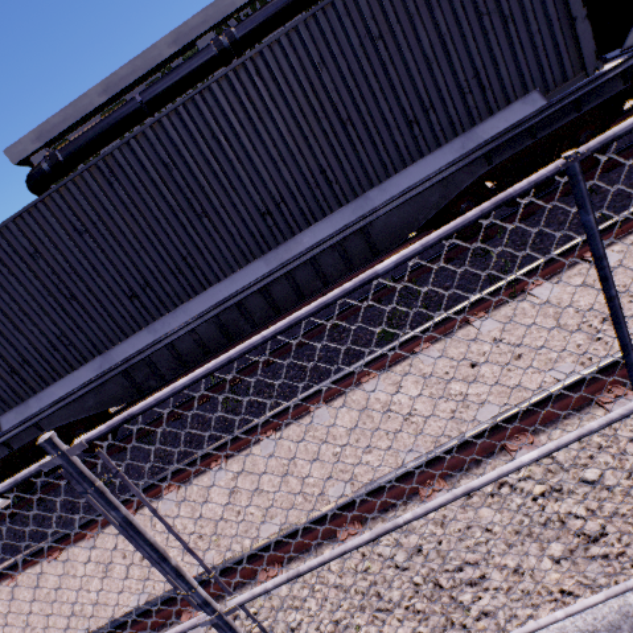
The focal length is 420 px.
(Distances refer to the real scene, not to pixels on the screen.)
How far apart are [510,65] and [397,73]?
164 cm

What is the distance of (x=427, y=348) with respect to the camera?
16.5 ft

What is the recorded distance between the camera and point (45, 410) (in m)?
6.94

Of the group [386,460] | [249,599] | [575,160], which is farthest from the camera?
[386,460]

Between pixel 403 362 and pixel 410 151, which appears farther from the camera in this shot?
pixel 410 151

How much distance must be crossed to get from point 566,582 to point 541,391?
1331 millimetres

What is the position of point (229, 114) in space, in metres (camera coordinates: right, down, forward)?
(-1.25, -2.82, 6.25)

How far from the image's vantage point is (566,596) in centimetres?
205

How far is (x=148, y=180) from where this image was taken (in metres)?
6.40

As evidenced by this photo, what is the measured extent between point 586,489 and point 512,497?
0.43 metres

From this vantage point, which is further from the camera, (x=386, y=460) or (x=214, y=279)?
(x=214, y=279)

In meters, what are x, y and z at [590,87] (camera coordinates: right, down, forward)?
(3.84, -3.18, 6.42)

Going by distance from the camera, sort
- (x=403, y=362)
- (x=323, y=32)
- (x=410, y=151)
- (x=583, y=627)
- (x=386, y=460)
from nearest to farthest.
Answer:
(x=583, y=627)
(x=386, y=460)
(x=403, y=362)
(x=323, y=32)
(x=410, y=151)

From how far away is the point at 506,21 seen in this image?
20.6 feet

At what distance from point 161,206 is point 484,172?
16.1 feet

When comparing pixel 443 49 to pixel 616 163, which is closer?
pixel 443 49

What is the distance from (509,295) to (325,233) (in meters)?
2.88

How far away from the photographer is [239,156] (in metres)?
6.44

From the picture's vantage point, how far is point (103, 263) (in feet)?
21.7

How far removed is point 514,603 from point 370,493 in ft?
3.89

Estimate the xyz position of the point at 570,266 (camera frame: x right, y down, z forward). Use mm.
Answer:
(2937, -554, 5080)

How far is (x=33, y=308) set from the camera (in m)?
6.69

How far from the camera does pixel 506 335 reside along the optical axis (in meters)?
4.52
